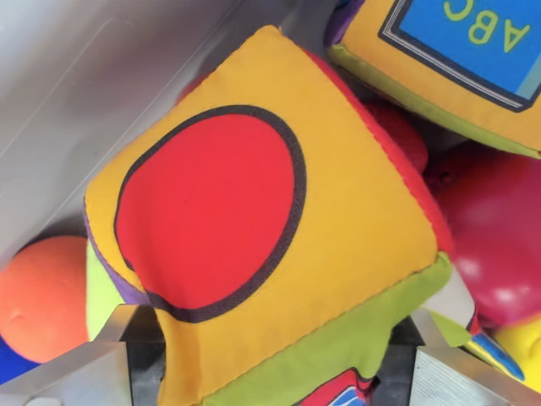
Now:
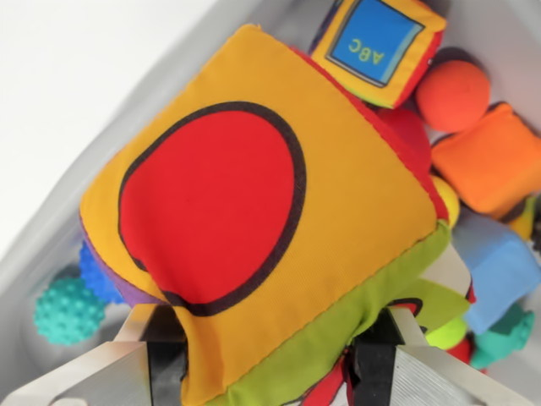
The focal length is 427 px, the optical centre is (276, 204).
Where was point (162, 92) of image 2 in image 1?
out of view
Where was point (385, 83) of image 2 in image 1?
[527, 100]
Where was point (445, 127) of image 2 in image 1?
out of view
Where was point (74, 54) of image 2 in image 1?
out of view
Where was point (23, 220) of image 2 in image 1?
out of view
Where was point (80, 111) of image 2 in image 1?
out of view
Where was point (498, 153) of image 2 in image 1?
out of view
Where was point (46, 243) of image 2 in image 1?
out of view
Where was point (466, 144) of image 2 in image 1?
out of view
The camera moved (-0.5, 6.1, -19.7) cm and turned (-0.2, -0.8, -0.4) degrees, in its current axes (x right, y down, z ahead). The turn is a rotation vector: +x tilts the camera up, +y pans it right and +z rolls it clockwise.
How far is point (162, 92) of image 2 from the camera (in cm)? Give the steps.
Match in image 1: out of view, so can't triangulate
Depth ~ 29.5 cm
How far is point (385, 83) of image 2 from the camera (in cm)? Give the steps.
Match in image 1: (527, 100)
Lens distortion: small
With the camera's turn undone = (527, 100) rotated by (0.2, 0.8, 0.4) degrees = (536, 99)
Parallax in x = 536 - 385 = 151 px
Pixels from centre = 536 - 276 = 260 px
Depth = (focal length * move right - pixels from centre * move ahead) / parallax = (427 * (-0.5) - 260 * (-19.7)) / 151 = (-213.5 - (-5122)) / 151 = 4908.5 / 151 = 32.5 cm
